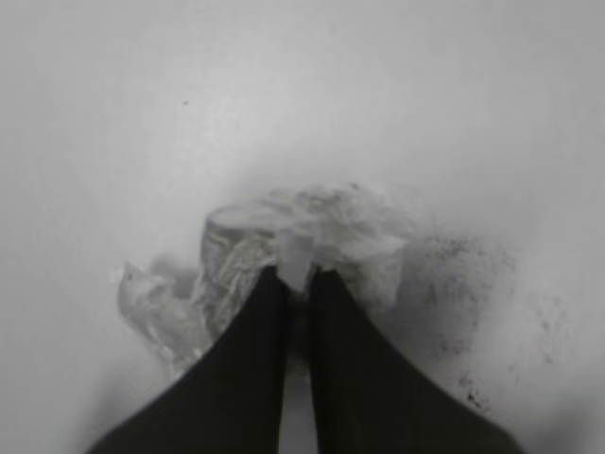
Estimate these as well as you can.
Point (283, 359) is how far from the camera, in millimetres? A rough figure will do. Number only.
105
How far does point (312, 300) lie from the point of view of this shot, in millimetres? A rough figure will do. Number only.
105
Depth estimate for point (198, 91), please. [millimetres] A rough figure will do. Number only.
116
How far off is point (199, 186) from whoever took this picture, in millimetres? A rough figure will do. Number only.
118
